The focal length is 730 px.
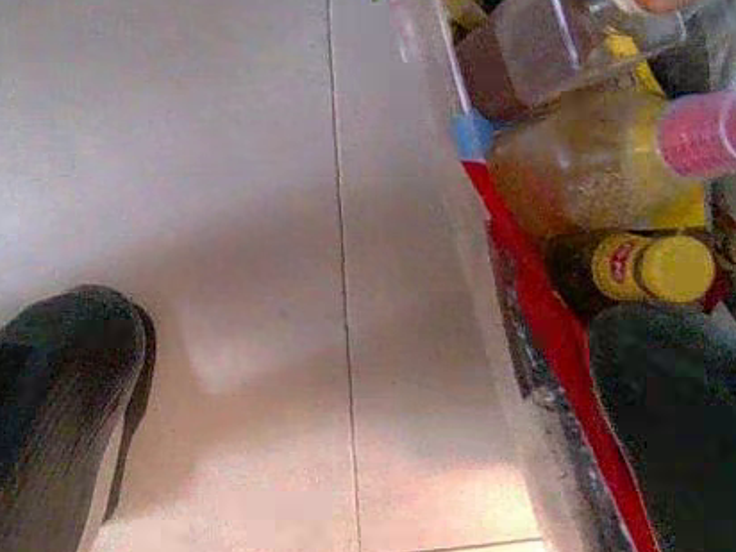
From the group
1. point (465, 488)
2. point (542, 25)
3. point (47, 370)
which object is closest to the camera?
point (47, 370)

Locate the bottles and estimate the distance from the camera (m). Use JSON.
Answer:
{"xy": [626, 136], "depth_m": 0.361}

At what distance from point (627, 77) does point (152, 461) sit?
19.43 inches

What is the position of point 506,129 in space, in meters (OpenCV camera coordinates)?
(0.079, -0.084, 0.422)

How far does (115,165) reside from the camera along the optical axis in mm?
602

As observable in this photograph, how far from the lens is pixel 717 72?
0.374 metres

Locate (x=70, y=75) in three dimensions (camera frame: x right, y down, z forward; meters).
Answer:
(-0.251, -0.169, 0.587)

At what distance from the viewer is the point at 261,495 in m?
0.656

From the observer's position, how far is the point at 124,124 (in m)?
0.600

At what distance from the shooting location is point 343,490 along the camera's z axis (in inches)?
26.35

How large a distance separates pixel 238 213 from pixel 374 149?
0.441 feet

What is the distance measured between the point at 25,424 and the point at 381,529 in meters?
0.652

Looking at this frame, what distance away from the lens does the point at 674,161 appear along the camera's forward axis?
0.343 metres

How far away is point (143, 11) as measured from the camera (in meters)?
0.596

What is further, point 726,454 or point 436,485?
point 436,485

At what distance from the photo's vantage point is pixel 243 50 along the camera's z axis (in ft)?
2.026

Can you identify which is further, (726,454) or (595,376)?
(595,376)

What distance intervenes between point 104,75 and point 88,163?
76 mm
